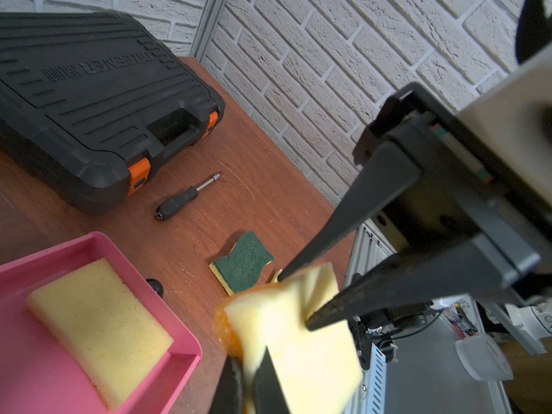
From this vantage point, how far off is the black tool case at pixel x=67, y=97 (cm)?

26.8 cm

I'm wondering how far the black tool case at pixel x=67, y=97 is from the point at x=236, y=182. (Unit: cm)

30.5 cm

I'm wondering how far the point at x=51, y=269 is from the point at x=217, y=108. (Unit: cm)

38.4 cm

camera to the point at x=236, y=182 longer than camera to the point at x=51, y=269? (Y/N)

Y

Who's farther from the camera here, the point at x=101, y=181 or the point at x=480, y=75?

the point at x=480, y=75

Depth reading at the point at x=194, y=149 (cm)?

47.7 cm

